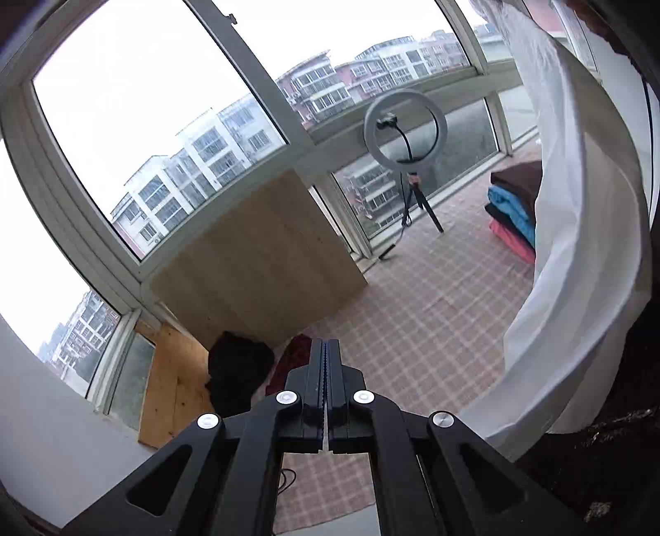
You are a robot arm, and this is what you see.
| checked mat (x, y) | (412, 322) |
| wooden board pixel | (259, 256) |
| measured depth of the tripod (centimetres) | 66 |
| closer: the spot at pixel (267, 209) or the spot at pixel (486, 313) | spot at pixel (486, 313) |
